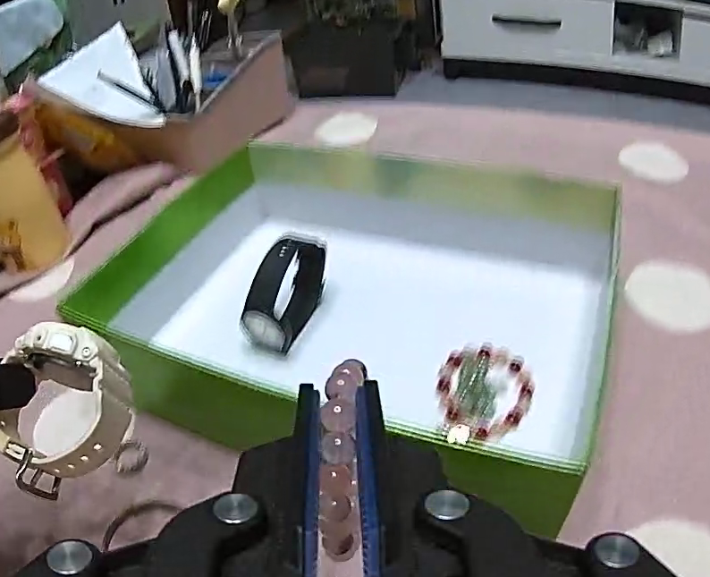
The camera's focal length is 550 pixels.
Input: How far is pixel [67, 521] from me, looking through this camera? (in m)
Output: 0.251 m.
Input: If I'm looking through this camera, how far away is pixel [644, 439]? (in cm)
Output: 25.5 cm.
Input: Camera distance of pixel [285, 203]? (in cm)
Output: 43.1 cm.
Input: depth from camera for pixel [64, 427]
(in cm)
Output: 30.3 cm.
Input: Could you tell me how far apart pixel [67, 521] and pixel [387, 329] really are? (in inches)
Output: 8.7 in.
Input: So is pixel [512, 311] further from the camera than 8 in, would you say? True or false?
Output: True.
